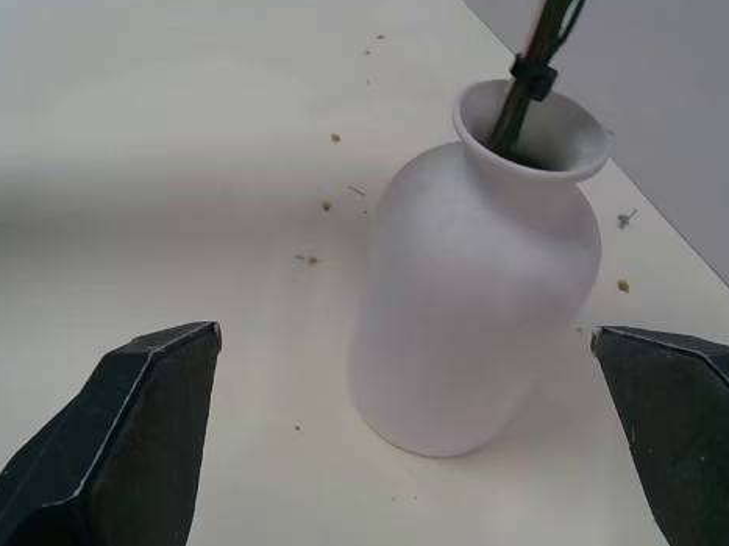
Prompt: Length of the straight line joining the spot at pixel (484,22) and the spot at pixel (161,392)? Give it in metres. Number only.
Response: 0.517

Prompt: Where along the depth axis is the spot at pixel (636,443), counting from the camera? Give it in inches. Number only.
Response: 3.6

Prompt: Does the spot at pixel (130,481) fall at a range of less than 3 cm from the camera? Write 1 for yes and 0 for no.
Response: 0

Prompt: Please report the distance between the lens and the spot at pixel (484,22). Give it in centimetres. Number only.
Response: 52.2

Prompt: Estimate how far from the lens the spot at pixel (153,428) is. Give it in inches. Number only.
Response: 2.8

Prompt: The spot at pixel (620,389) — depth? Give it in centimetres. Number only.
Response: 9.7

